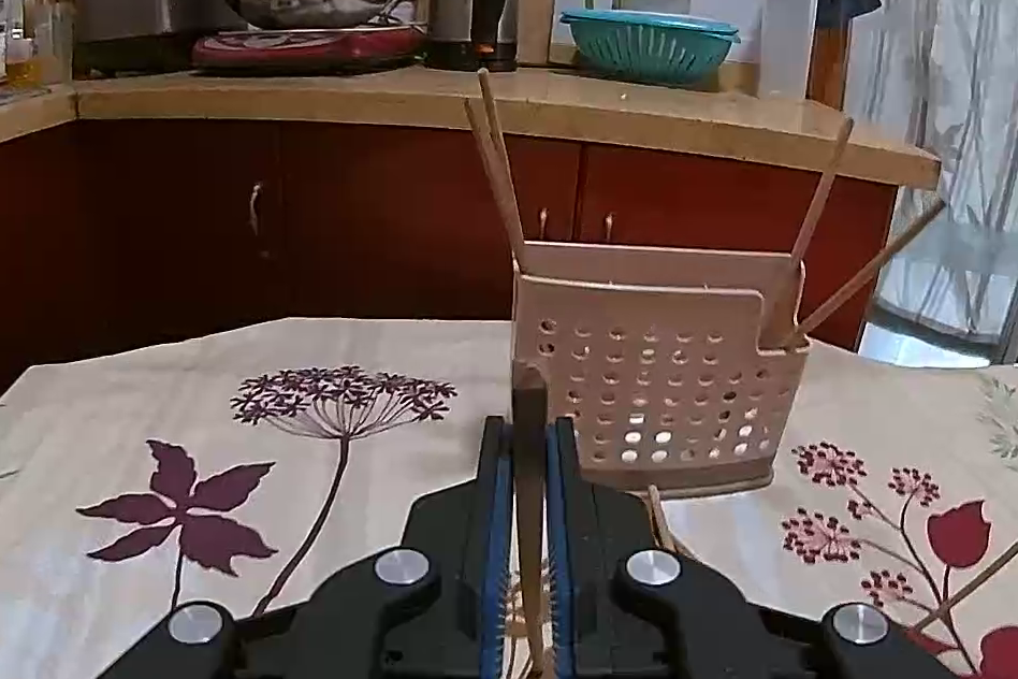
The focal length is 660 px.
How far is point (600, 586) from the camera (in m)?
0.075
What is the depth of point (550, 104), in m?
0.691
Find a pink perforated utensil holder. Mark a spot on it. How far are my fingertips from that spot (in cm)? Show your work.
Where the fingertips would meet: pixel (528, 448), depth ~ 13.1 cm
Pink perforated utensil holder: pixel (646, 341), depth ~ 36.0 cm
Forward = object depth - fingertip depth = 36.0 - 13.1 = 22.9 cm
Right of the fingertips ~ 6.5 cm
Down from the fingertips ~ 0.1 cm
Distance = sqrt(forward**2 + right**2 + down**2) = sqrt(22.9**2 + 6.5**2 + 0.1**2) = 23.8 cm
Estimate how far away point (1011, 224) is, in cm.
134.7
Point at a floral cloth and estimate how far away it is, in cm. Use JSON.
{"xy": [229, 466], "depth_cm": 39.2}
